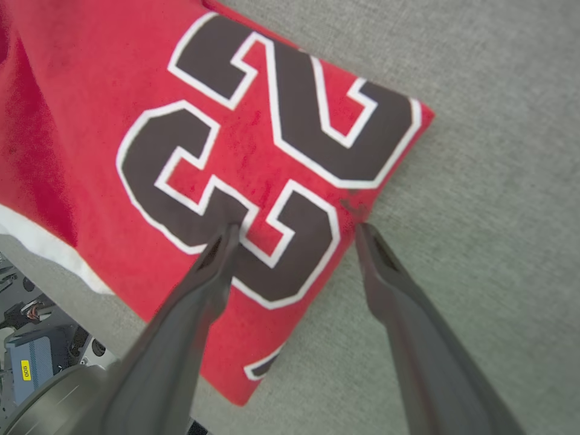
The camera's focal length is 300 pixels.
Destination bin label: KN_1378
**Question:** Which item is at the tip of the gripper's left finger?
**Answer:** The red fabric

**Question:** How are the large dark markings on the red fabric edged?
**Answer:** The large dark markings are edged with a white outline.

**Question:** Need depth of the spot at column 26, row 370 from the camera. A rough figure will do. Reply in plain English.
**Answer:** Seen from the camera, the spot at column 26, row 370 lies at a depth of 18 inches.

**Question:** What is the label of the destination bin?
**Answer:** KN_1378

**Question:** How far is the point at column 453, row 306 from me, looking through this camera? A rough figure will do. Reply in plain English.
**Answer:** The point at column 453, row 306 is at a depth of 5 inches.

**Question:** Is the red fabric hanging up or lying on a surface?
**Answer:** The red fabric is lying on a grey surface.

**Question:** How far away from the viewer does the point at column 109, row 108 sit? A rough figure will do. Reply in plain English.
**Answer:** Relative to the camera, the point at column 109, row 108 sits at a depth of 5 inches.

